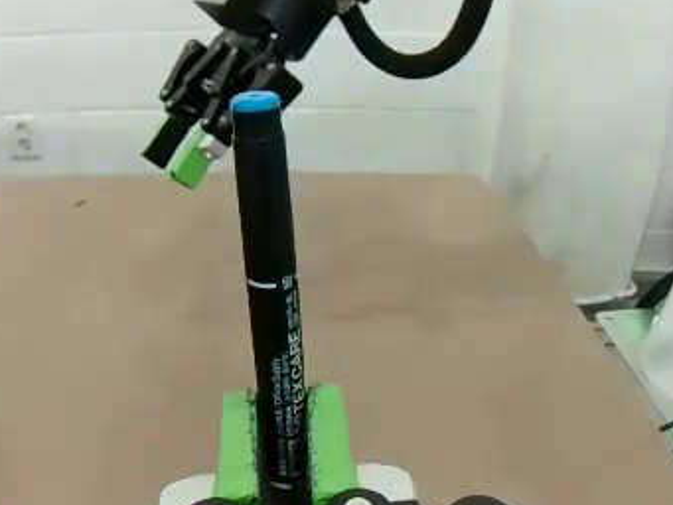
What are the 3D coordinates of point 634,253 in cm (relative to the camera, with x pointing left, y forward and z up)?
(-90.3, 203.8, -0.6)

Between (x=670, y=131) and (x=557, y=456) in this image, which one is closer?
(x=557, y=456)

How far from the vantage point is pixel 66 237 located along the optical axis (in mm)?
638

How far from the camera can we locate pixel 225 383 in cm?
48.6

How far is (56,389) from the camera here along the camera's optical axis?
0.463 metres

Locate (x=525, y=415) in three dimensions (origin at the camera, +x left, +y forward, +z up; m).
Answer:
(-0.134, 0.482, -0.113)

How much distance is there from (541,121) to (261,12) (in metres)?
1.418

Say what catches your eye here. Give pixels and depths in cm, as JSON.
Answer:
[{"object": "dark-and-blue pen", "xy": [273, 269], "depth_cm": 12.1}]

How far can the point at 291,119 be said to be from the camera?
1705mm

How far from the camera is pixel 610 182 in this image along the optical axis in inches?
74.01

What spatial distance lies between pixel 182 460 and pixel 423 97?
55.52 inches

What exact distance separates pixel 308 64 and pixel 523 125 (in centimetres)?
56.6

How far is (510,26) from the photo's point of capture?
162.7 centimetres

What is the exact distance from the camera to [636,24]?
5.449ft

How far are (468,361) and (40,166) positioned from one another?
1499 mm

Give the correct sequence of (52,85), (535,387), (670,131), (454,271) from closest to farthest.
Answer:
1. (535,387)
2. (454,271)
3. (52,85)
4. (670,131)

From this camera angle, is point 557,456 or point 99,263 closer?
point 557,456

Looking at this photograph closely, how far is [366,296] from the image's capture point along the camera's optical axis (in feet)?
1.948
